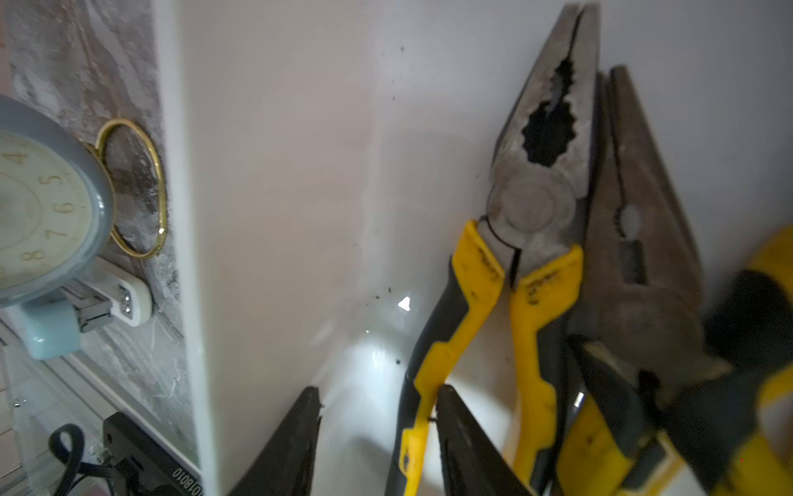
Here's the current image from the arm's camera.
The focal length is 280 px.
Of the yellow-handled pliers @ (x=518, y=249) and the pale blue alarm clock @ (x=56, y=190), the manipulator's fingertips sit nearer to the yellow-handled pliers.
